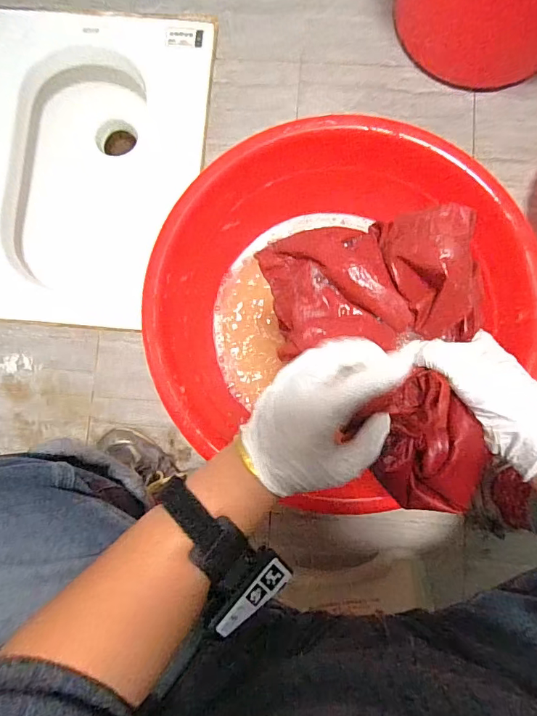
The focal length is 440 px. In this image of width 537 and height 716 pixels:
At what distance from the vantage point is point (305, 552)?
2.134 feet

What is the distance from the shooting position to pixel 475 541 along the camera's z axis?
25.79 inches

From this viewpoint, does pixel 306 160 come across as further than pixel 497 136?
No

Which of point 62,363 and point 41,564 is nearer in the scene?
point 41,564

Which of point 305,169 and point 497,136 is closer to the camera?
point 305,169

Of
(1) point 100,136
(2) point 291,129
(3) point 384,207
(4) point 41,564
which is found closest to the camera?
(4) point 41,564

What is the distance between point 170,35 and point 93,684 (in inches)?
35.05

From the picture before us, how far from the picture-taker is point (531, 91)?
0.701m

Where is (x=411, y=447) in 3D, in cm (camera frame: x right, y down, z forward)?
(11.4, 7.1, 34.9)

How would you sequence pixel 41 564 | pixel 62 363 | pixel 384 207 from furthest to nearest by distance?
1. pixel 62 363
2. pixel 384 207
3. pixel 41 564

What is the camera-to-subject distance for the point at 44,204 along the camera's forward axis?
802mm

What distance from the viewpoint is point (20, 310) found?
77.8cm

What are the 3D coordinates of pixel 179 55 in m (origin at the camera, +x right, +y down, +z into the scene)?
(-0.150, -0.514, 0.750)

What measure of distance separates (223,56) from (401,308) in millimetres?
648

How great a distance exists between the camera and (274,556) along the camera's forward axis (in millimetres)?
328

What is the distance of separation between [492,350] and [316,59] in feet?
2.068

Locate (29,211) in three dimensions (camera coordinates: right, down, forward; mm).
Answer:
(-419, -258, 787)

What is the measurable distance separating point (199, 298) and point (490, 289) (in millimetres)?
394

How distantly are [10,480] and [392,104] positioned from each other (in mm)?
741

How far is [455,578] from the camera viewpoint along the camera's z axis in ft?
2.111

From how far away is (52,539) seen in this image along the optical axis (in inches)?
12.54

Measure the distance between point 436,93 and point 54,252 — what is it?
2.354 feet

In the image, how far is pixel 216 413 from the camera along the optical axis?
581mm
